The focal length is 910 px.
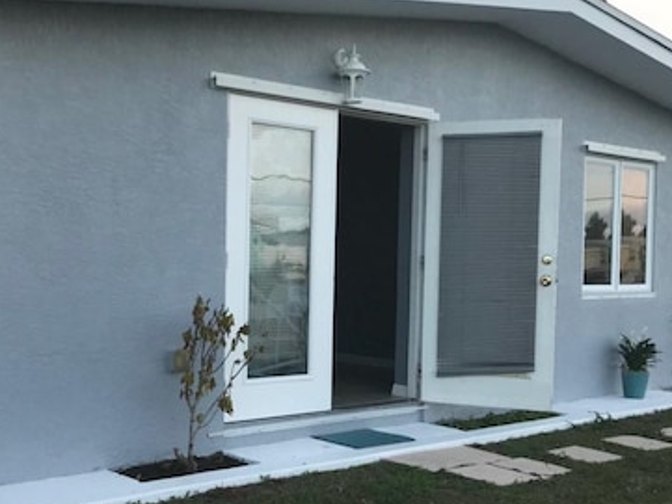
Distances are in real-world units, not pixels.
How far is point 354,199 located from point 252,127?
4122mm

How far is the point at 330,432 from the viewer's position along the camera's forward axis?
6143mm

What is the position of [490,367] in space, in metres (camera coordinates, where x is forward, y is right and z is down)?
(6.79, 1.13, 0.85)

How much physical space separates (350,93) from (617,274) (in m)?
3.77

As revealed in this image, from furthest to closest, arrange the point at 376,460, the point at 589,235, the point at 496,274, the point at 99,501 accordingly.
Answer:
the point at 589,235, the point at 496,274, the point at 376,460, the point at 99,501

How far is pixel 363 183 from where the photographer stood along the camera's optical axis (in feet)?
31.9

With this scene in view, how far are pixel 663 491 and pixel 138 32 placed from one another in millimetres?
3887

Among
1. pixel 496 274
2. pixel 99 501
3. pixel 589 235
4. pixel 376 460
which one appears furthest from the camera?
pixel 589 235

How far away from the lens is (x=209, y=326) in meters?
5.28

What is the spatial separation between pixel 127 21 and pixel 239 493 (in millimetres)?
2665

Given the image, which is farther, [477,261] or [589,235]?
[589,235]

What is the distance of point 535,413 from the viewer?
7.29 m

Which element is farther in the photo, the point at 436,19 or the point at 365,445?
the point at 436,19

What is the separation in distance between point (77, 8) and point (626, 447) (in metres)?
4.53

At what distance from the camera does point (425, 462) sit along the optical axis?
221 inches

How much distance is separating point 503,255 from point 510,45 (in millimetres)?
1919

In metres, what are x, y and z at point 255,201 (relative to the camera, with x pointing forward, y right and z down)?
(5.89, -0.52, -0.32)

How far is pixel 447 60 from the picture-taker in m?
7.07

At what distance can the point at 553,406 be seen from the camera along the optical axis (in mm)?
7769

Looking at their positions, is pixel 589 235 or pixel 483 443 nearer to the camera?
pixel 483 443

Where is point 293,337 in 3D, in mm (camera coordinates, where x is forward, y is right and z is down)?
(6141, -290, 579)

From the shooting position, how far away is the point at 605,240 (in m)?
8.61

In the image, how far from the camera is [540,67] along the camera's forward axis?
7914mm
